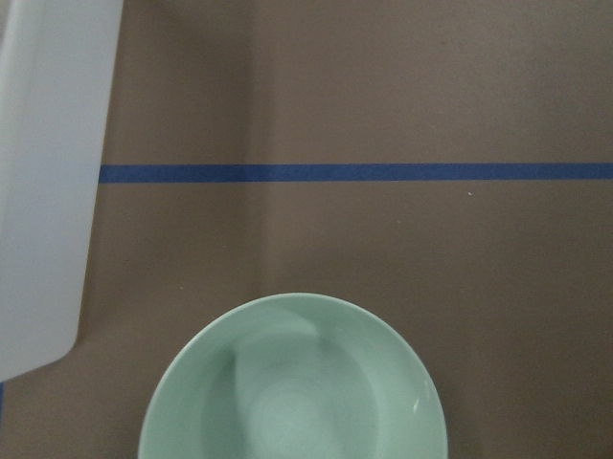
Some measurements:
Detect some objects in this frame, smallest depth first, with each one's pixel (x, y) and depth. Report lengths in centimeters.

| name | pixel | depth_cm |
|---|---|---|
| light green bowl | [297, 376] | 21.8 |
| white plastic container | [90, 165] | 22.2 |

